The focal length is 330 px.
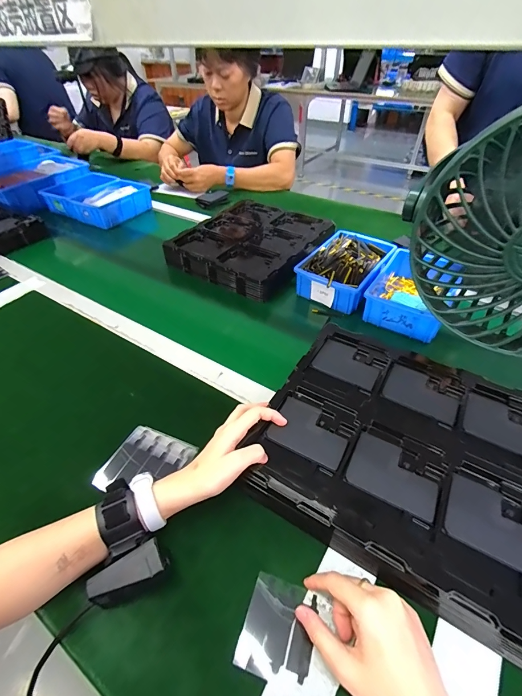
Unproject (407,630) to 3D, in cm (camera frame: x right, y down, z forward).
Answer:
(11.4, 22.1, 25.5)

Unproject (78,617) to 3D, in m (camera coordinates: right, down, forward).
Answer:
(-0.166, 0.245, 0.297)

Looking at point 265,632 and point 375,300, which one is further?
point 375,300

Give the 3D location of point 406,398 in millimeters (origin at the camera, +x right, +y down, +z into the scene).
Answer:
(189, 66, 426)

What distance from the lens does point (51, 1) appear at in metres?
0.332

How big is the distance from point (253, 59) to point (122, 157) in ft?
2.046

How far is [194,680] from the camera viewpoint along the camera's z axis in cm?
27.4

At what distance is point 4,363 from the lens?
56.2 centimetres

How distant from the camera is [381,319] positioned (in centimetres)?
58.5

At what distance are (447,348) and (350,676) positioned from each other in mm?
475

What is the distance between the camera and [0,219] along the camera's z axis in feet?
2.729

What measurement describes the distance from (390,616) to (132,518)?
24.0 centimetres

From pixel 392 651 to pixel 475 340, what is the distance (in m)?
0.242

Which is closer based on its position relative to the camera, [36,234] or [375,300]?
[375,300]

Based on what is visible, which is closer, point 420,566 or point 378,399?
point 420,566

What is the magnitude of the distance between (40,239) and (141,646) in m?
0.902

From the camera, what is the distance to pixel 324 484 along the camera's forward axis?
344 mm

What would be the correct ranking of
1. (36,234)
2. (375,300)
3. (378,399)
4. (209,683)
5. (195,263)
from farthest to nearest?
(36,234), (195,263), (375,300), (378,399), (209,683)

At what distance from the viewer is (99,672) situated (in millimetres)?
282

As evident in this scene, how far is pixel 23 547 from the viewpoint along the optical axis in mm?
309

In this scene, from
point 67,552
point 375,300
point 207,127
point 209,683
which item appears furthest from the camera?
point 207,127

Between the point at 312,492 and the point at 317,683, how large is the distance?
0.481 ft

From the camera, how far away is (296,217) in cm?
84.8
